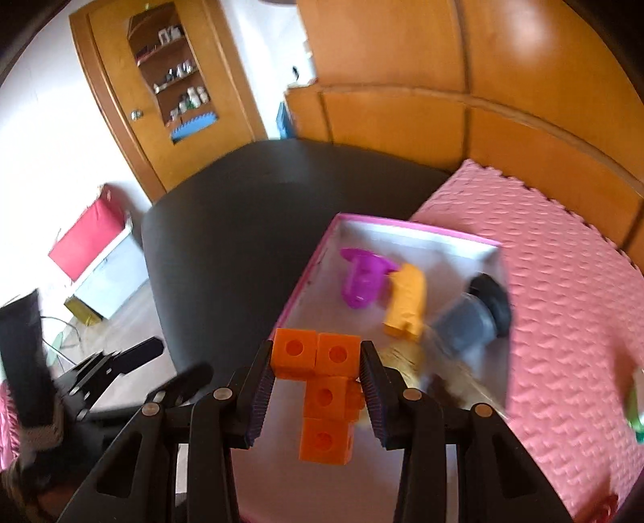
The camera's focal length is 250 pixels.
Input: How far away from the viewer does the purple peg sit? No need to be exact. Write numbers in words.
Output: eight inches
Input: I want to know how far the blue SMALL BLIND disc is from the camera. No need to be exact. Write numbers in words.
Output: not found
